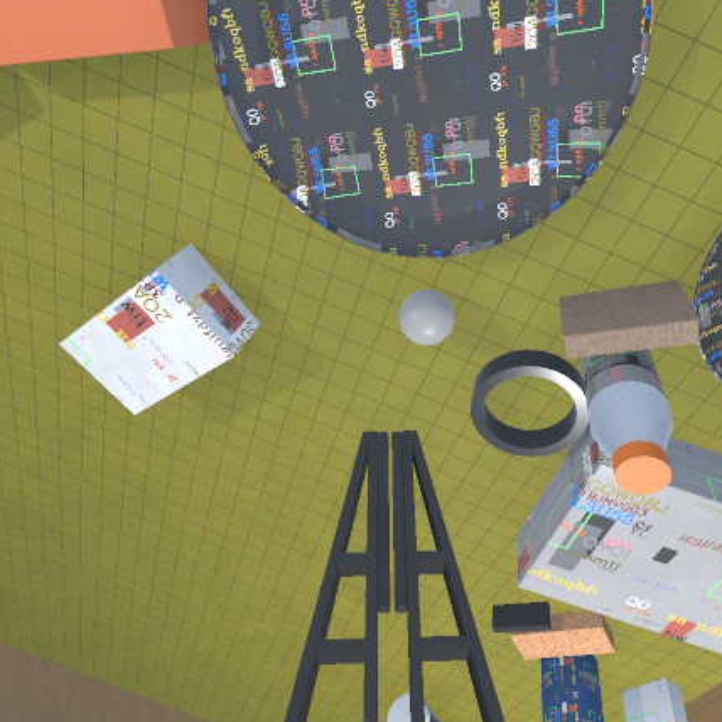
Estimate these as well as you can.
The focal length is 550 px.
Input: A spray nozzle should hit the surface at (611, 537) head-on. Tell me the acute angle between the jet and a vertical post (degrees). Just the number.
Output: 0
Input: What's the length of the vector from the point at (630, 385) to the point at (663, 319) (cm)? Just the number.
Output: 5
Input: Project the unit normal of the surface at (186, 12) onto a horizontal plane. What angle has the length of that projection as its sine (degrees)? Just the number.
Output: 90
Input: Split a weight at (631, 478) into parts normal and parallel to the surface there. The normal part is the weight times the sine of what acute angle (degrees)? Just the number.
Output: 90
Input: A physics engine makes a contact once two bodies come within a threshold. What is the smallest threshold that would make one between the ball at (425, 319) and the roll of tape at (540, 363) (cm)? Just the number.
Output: 5
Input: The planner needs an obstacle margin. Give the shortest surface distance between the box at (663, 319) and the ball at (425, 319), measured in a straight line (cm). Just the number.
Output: 8
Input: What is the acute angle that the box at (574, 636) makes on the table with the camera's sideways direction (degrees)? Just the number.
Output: 29
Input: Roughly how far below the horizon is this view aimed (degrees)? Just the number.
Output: 52
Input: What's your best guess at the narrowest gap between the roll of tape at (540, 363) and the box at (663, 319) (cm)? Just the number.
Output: 3
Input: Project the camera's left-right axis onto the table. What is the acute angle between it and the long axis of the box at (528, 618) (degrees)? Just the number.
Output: 25
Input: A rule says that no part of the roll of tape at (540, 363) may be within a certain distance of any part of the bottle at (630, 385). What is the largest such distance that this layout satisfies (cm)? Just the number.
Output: 1
